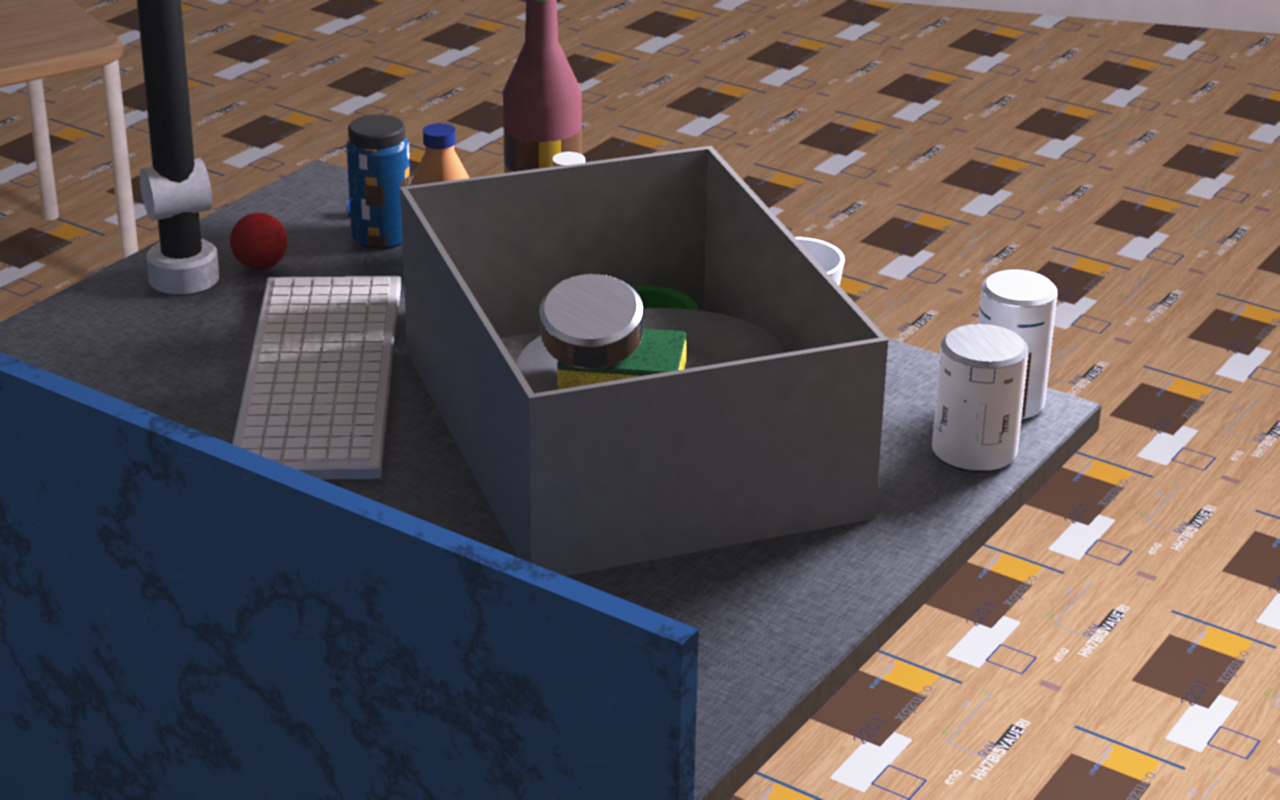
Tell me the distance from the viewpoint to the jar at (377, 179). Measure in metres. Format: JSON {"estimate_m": 2.36}
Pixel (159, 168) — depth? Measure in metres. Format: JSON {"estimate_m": 2.26}
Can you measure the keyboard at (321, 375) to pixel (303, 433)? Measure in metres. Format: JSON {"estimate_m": 0.10}
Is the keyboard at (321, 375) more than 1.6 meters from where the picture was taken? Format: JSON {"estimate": true}
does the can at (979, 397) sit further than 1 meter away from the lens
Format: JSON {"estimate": true}
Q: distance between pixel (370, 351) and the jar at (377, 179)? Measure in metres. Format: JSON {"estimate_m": 0.25}
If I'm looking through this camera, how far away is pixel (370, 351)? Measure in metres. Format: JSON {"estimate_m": 2.19}
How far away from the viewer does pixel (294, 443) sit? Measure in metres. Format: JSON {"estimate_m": 2.04}
